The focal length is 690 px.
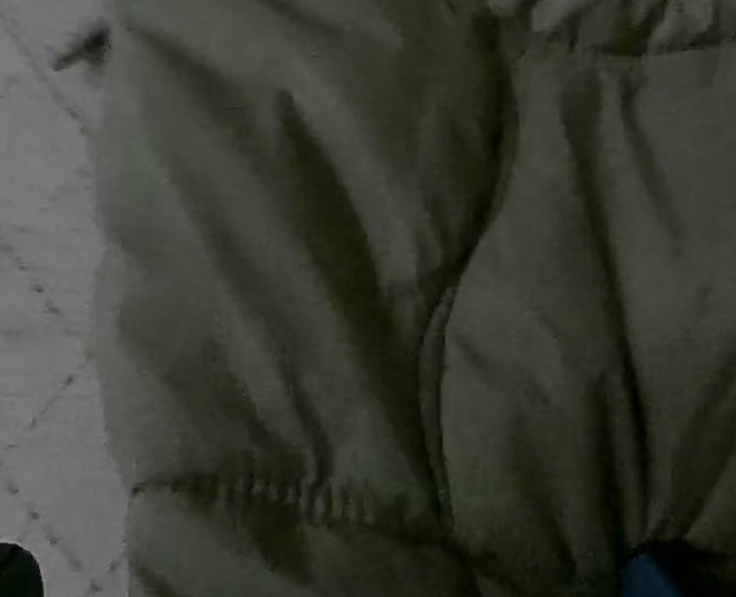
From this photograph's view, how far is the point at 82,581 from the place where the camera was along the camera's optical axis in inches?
5.67

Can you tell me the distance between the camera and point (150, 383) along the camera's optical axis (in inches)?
3.47

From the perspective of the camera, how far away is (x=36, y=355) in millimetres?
154

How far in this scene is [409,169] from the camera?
10.0 cm

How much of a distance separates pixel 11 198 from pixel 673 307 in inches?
6.08

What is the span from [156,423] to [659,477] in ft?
0.25

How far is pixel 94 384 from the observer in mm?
157

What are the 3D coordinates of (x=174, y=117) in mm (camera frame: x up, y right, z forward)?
(27, -28, 96)

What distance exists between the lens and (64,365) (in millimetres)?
156

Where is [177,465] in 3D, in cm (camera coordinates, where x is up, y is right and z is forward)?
(-2.2, -2.5, 8.7)

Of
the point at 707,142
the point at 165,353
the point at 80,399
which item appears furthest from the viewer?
the point at 80,399

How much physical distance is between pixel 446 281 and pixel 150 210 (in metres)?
0.04

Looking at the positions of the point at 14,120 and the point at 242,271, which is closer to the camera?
the point at 242,271

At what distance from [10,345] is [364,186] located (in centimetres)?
10.6

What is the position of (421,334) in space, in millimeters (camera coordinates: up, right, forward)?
(-5, 8, 98)

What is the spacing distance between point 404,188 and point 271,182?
1.9 cm

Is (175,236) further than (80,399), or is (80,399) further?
(80,399)

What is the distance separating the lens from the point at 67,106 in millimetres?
171

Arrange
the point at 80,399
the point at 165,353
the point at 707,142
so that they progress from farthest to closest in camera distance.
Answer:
the point at 80,399 > the point at 707,142 > the point at 165,353

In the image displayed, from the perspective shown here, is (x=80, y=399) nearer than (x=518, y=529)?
No

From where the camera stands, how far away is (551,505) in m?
0.09

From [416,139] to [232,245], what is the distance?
1.26 inches

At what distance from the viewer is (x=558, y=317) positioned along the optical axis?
0.10m
